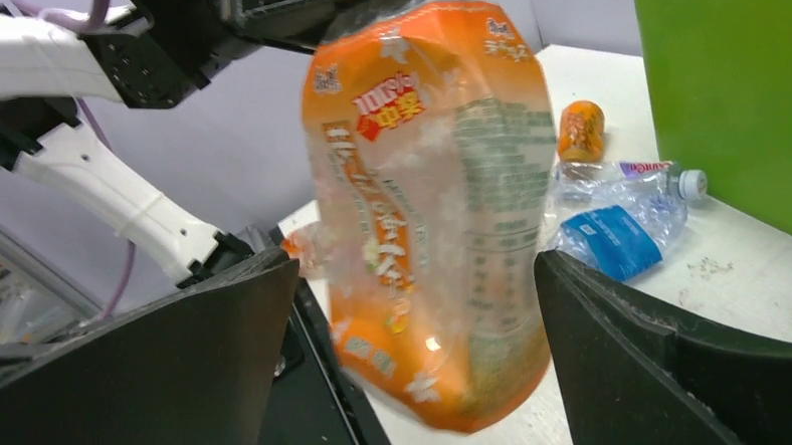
Q: So in this frame, is the gripper off to the left or the right of the blue label?
A: left
Q: Tell me if the gripper is on the right or left side of the white cap at (x=694, y=178) as shown in the photo.
A: left
Q: To drag the white cap at (x=694, y=178) across to the blue label, does it go up or down in the image?
A: down
